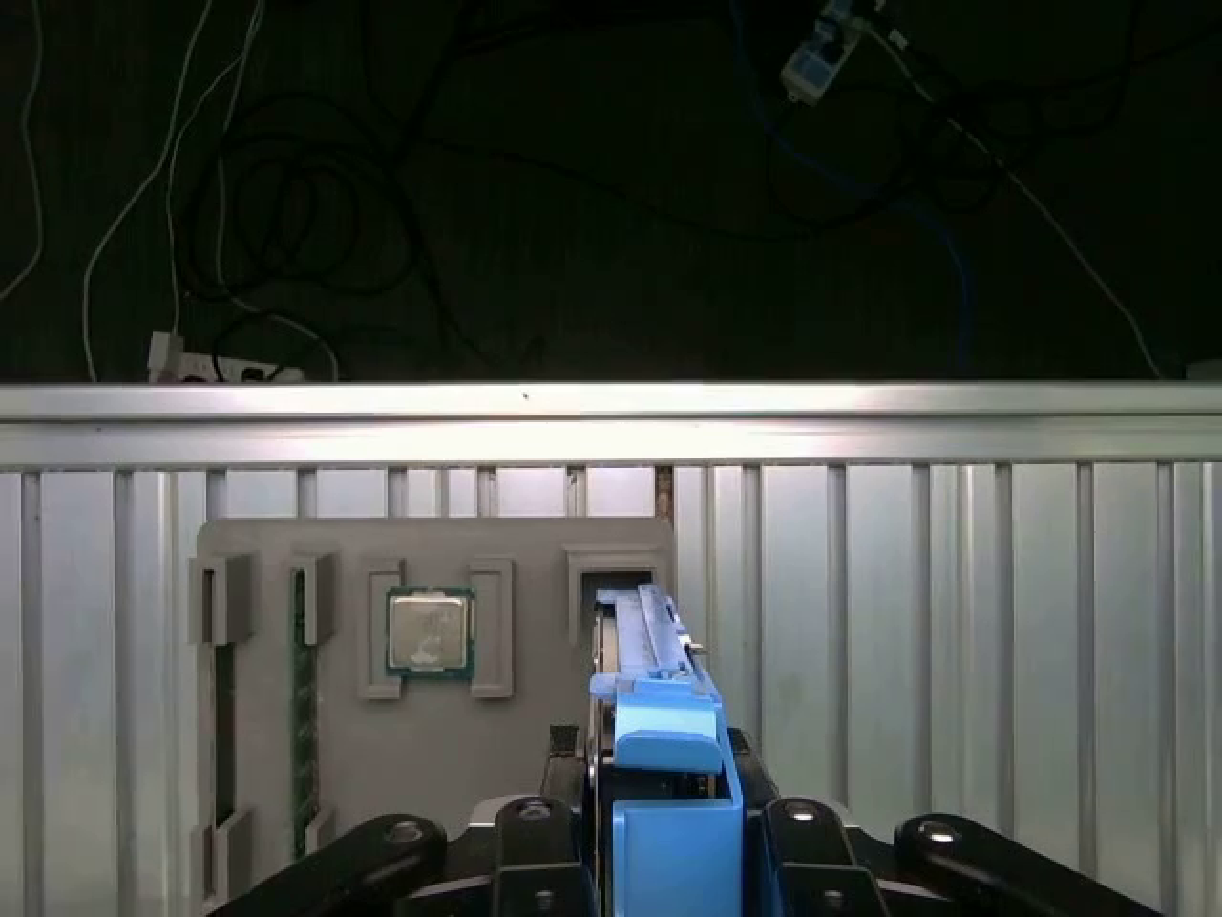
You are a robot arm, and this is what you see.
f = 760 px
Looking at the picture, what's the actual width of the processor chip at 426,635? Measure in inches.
roughly 1.4 in
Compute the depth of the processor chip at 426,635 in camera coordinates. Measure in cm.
roughly 31.8 cm
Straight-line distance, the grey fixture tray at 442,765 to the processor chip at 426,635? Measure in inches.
roughly 2.4 in
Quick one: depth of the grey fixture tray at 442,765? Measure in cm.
roughly 33.0 cm
